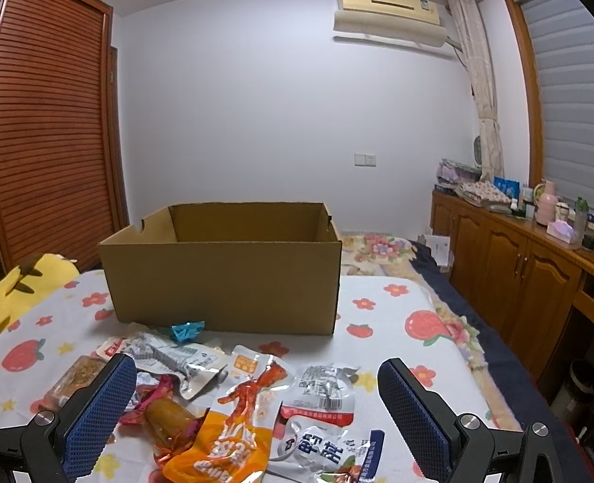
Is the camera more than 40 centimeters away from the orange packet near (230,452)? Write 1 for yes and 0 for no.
0
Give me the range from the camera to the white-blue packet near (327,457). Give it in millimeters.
about 168 millimeters
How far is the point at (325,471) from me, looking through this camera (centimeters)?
about 16.0 centimeters
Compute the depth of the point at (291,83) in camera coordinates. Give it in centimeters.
about 192.6 centimeters
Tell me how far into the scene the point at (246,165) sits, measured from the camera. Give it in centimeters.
about 211.5 centimeters
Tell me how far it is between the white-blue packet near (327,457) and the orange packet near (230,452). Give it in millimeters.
about 71 millimeters
